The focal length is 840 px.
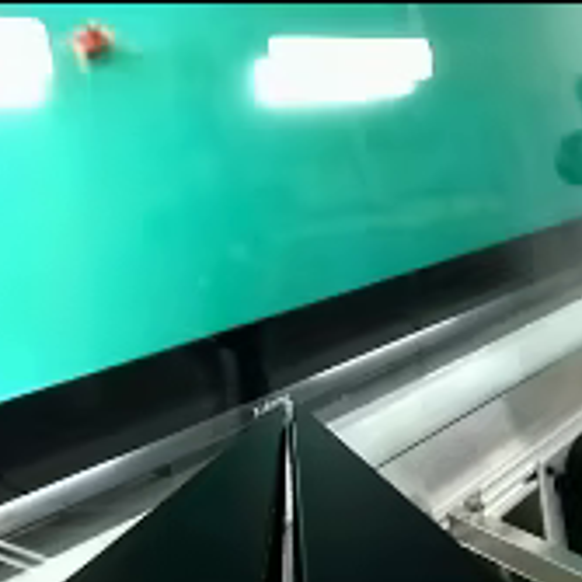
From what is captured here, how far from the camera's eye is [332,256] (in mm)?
526

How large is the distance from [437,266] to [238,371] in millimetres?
206

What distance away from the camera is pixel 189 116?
44.7 cm

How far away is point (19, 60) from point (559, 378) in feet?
1.70

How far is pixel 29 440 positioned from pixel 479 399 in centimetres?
35.5

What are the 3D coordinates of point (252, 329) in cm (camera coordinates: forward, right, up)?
(47.4, -2.2, -2.2)

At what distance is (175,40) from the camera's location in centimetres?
44.3

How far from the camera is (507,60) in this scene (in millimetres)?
691

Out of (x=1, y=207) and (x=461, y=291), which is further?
(x=461, y=291)

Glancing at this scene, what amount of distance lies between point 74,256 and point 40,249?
0.02 metres

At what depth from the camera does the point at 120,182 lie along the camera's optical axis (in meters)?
0.41

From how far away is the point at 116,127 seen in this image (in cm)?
41.3

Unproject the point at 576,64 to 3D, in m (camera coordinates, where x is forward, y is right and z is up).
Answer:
(0.779, 0.264, 0.209)

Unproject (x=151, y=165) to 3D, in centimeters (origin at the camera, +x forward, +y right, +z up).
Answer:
(42.7, -7.1, 6.4)

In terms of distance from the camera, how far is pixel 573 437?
68.5 cm

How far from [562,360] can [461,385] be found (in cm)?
16.4

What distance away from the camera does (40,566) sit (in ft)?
1.23

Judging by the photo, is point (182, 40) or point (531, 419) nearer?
point (182, 40)

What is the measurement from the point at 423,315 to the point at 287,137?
172 millimetres

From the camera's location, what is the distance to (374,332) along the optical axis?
1.814 ft
